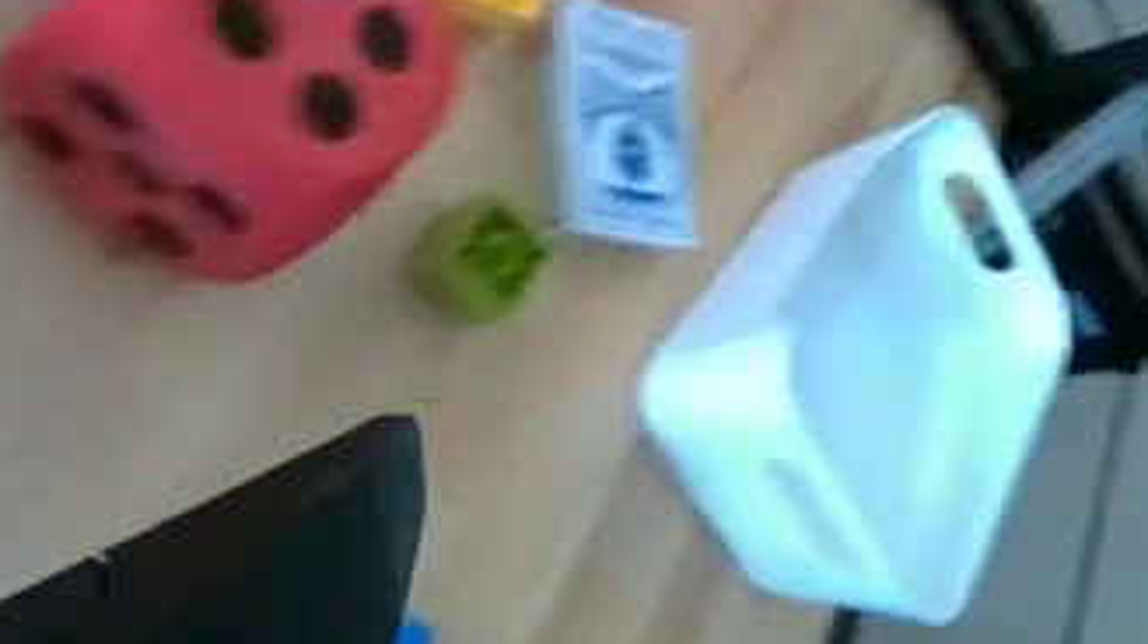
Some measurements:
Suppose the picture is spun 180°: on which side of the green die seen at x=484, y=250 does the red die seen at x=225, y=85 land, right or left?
right
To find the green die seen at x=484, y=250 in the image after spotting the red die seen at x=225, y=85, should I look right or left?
right
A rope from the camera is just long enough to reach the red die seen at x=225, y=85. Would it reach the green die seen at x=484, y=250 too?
no
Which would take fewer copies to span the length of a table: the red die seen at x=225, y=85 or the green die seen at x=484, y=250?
the red die
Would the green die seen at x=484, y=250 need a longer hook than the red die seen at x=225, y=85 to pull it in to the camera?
yes
